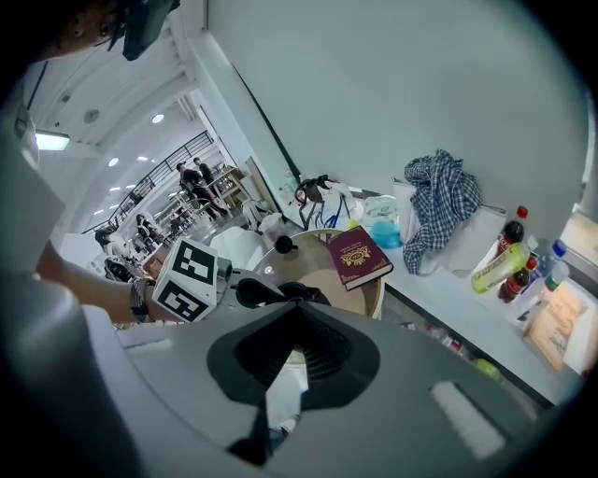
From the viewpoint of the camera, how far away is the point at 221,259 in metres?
0.205

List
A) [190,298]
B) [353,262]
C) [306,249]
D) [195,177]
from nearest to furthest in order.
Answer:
[190,298] → [353,262] → [306,249] → [195,177]

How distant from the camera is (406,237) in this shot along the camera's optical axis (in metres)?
0.454

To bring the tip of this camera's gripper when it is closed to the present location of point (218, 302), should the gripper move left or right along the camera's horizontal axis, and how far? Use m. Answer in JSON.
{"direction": "left", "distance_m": 0.105}

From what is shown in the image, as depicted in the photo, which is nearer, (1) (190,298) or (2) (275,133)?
(1) (190,298)

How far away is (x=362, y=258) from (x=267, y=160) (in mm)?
1297

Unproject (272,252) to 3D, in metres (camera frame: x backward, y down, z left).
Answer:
(-0.766, 0.099, 0.148)

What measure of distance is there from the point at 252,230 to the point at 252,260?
1164mm

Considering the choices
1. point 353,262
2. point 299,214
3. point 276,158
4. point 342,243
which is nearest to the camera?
point 353,262

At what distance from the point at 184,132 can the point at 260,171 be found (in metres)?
6.351

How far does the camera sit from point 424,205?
1.050 ft

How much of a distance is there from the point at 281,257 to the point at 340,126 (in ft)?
2.358

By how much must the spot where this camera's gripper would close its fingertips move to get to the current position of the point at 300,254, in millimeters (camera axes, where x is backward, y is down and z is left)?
(-637, 52, -12)

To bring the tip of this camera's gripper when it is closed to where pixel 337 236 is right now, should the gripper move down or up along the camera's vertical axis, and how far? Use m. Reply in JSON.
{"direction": "up", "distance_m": 0.044}

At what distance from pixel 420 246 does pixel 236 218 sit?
2.655 m

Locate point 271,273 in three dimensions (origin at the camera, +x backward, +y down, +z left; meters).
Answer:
(-0.752, 0.211, 0.152)

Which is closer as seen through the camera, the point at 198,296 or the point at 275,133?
the point at 198,296

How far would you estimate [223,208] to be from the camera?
3250 millimetres

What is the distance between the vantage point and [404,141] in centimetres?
36.7

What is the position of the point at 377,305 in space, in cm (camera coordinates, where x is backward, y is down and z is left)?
(-36.3, 21.1, -22.9)

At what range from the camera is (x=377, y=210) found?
1.916 feet

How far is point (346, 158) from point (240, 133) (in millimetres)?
1143

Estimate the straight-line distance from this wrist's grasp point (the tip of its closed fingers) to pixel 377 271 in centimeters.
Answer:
36.3

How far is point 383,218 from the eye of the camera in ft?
1.919

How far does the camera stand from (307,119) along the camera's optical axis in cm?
70.8

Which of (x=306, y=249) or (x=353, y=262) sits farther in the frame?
(x=306, y=249)

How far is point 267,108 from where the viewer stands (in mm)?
974
